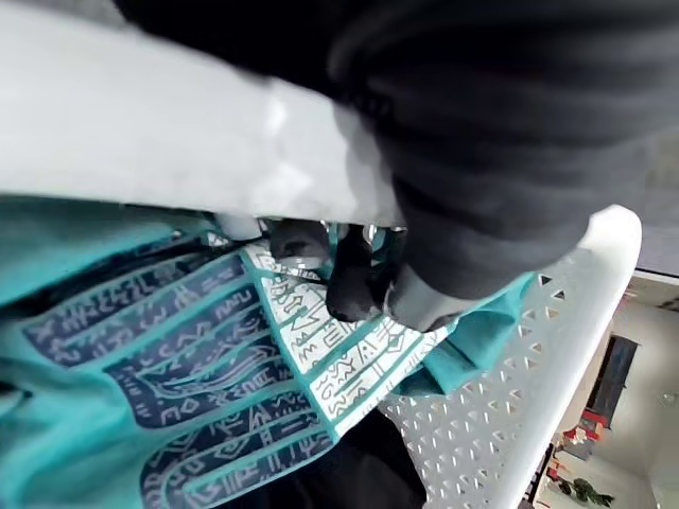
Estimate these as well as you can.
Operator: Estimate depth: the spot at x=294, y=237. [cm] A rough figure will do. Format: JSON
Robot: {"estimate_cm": 8}
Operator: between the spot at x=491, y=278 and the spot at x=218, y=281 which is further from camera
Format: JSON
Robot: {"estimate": "spot at x=218, y=281"}
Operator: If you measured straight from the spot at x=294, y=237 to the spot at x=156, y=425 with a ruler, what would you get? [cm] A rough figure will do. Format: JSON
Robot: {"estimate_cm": 9}
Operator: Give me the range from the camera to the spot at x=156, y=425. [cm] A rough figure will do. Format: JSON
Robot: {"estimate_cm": 11}
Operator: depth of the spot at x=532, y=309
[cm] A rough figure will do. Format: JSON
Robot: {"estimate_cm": 17}
